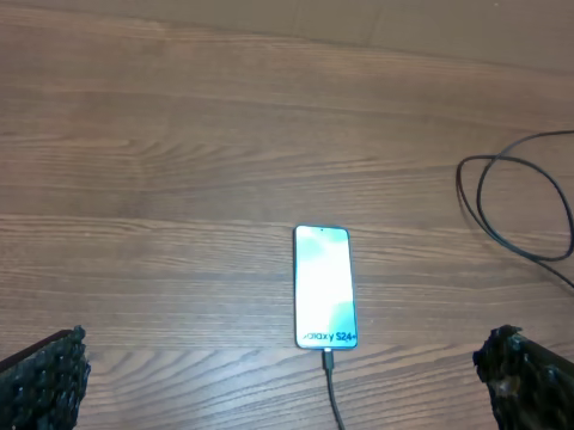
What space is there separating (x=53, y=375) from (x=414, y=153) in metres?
0.629

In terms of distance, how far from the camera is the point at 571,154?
0.719m

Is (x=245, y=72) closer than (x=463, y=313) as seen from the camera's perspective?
No

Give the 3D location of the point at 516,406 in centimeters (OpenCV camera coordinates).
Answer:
(4.9, 4.1, 8.4)

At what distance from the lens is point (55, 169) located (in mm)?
490

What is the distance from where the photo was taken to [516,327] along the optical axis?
1.754 feet

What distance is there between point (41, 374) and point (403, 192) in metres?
0.572

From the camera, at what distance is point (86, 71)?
0.570 meters

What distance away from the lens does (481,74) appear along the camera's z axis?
2.517 feet

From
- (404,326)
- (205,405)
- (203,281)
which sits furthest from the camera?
(404,326)

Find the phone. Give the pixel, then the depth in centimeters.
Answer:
(324, 287), 49.4 centimeters

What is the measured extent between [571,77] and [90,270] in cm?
97.7

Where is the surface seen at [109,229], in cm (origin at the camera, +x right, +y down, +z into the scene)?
(-21.9, 1.9, 47.0)

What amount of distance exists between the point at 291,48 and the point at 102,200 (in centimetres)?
41.9

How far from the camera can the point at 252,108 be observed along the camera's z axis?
60.6 centimetres

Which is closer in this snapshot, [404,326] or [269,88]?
[404,326]

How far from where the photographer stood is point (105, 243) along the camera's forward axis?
0.463 metres

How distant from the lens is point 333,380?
1.477 feet
